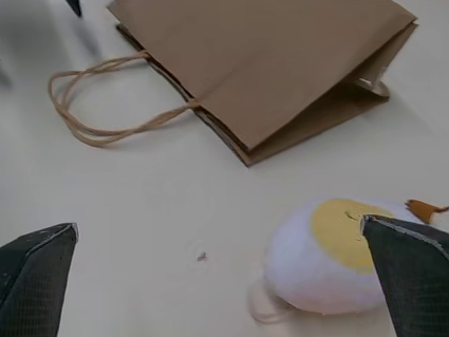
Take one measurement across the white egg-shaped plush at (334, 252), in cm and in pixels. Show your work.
Actual span ≈ 6.6 cm
Endpoints: (309, 311), (359, 198)
Apparent span = √((359 − 309)² + (311 − 198)²) = 124 px
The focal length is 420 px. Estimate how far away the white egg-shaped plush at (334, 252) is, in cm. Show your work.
Depth = focal length × actual span / apparent span = 420 × 6.6 / 124 = 22.4 cm
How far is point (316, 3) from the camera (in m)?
0.315
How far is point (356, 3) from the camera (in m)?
0.307
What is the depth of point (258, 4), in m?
0.328
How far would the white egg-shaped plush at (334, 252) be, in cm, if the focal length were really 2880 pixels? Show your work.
Depth = focal length × actual span / apparent span = 2880 × 6.6 / 124 = 153.3 cm
